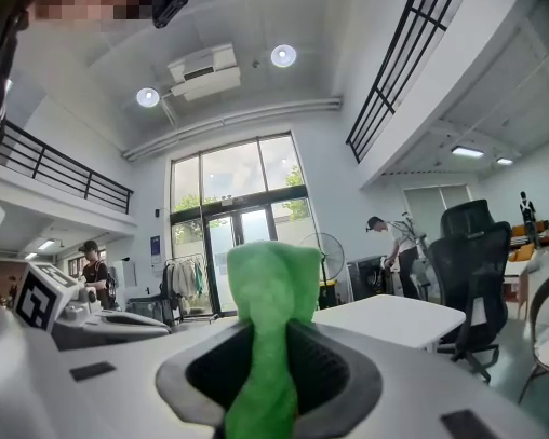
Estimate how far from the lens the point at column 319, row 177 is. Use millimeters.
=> 3714 mm.
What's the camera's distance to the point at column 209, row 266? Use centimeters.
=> 347.6 cm.
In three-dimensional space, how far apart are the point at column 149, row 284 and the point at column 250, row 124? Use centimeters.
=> 492.7 cm.
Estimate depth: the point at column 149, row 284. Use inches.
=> 124.6 in.
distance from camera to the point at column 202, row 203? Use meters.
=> 3.952 m.
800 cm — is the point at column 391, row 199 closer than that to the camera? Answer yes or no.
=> Yes.
